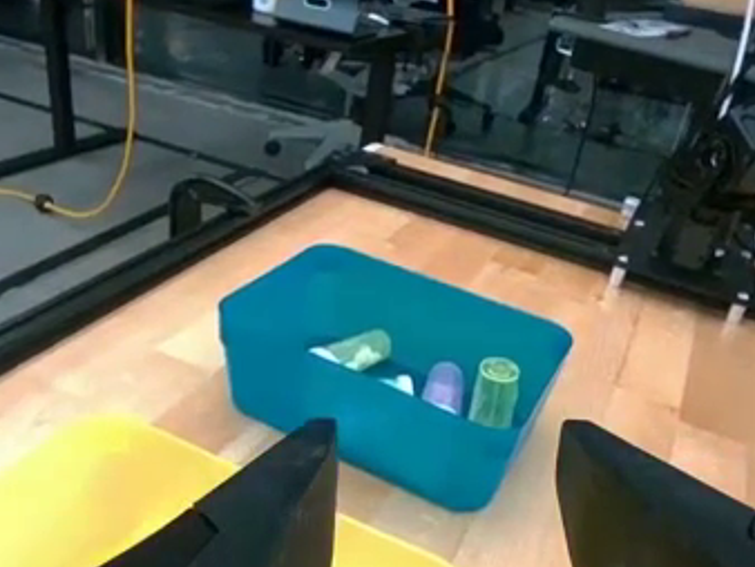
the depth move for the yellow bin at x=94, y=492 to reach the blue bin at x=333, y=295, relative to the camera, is farther
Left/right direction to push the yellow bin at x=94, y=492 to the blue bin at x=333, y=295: right.
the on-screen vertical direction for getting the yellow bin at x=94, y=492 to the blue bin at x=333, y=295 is up
